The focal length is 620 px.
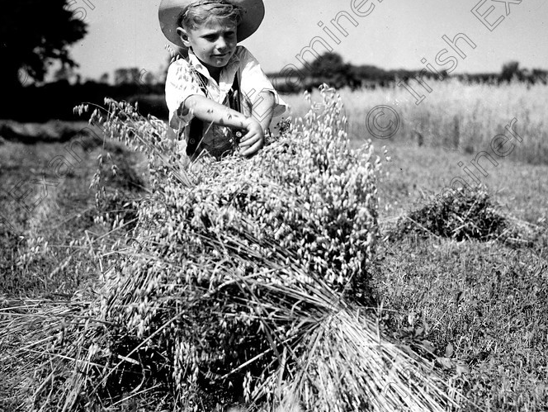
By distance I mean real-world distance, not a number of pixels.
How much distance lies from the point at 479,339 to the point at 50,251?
307 centimetres

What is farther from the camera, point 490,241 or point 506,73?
point 506,73

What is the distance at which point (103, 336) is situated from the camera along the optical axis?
2733mm

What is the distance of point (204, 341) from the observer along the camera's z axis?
8.56 ft

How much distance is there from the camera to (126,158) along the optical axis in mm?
7857

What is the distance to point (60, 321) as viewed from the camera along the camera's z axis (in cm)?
288

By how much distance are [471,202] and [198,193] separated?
3345mm

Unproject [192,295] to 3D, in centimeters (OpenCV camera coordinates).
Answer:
(-33, 37, 258)

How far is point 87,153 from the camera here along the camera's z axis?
1074 centimetres

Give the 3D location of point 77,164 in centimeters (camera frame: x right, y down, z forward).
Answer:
(-289, -61, 920)

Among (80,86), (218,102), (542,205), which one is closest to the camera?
(218,102)

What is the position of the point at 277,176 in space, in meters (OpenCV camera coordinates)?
(0.02, -0.13, 2.76)

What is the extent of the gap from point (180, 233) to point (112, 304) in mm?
472

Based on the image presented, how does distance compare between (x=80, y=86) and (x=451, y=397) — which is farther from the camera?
(x=80, y=86)

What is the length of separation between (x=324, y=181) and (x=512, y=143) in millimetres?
9831

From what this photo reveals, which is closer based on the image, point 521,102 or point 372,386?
point 372,386

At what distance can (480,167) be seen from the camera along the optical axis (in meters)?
9.94

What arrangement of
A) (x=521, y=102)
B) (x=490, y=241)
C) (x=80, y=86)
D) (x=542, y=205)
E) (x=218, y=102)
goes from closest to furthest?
1. (x=218, y=102)
2. (x=490, y=241)
3. (x=542, y=205)
4. (x=521, y=102)
5. (x=80, y=86)

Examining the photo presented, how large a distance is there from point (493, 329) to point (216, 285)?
1661 millimetres

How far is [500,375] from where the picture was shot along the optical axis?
9.36 ft

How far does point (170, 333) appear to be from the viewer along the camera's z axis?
2730 mm

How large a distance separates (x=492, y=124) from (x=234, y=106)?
991 cm

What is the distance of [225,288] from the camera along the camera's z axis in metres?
2.66
